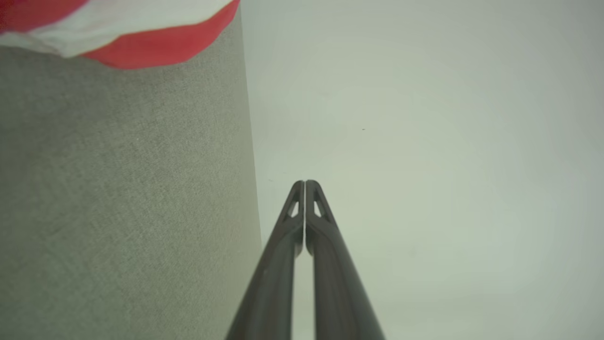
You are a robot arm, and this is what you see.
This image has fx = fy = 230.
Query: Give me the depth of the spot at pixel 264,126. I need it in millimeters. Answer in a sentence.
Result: From the look of it, the spot at pixel 264,126 is 610 mm from the camera.
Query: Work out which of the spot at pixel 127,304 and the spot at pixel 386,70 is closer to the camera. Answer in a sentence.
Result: In the comparison between the spot at pixel 127,304 and the spot at pixel 386,70, the closer to the camera is the spot at pixel 127,304.
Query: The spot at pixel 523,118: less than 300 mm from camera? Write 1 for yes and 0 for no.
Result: 0
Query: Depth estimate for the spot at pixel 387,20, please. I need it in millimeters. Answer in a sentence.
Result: The distance between the lens and the spot at pixel 387,20 is 456 mm.
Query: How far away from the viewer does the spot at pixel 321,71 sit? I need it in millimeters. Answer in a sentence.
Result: The camera sees the spot at pixel 321,71 at a depth of 521 mm.
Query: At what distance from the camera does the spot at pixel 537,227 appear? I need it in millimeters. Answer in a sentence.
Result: From where the picture was taken, the spot at pixel 537,227 is about 641 mm away.
